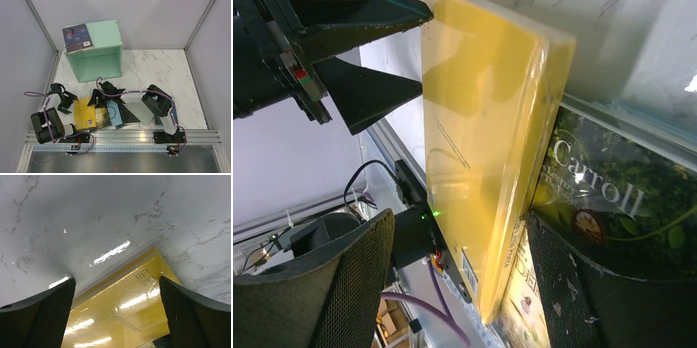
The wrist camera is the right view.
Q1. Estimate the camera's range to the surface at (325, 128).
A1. The depth is 0.542 m.

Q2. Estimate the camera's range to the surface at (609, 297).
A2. The depth is 0.064 m.

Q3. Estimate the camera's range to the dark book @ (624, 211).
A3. The depth is 0.093 m.

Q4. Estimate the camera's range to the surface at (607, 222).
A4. The depth is 0.100 m.

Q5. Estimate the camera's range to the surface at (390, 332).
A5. The depth is 3.080 m.

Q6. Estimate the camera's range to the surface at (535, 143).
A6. The depth is 0.117 m.

